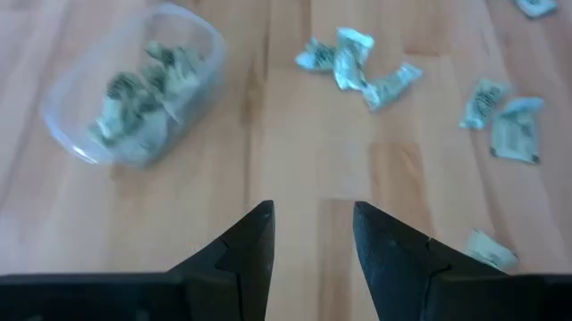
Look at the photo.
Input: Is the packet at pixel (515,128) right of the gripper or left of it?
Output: Right
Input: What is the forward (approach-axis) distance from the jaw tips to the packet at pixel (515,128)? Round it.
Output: 14 centimeters
